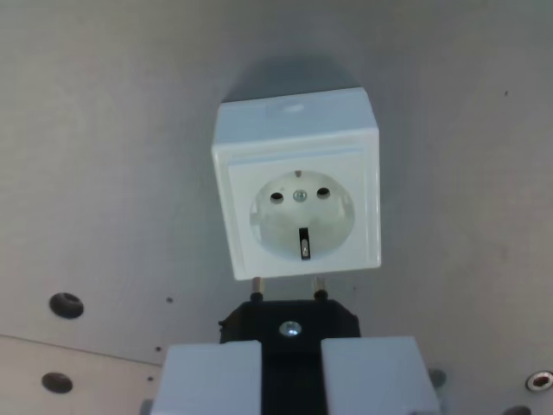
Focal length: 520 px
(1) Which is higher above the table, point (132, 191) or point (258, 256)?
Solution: Point (258, 256).
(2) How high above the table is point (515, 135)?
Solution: Around 0.000 meters.
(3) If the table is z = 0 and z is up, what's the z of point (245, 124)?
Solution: Around 0.029 meters.
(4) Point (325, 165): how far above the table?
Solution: Around 0.051 meters.
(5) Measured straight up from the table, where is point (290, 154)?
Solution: Around 0.049 meters.
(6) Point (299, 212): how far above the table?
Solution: Around 0.034 meters.
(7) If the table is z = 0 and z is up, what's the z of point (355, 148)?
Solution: Around 0.048 meters.
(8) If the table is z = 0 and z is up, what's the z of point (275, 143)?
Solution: Around 0.047 meters.
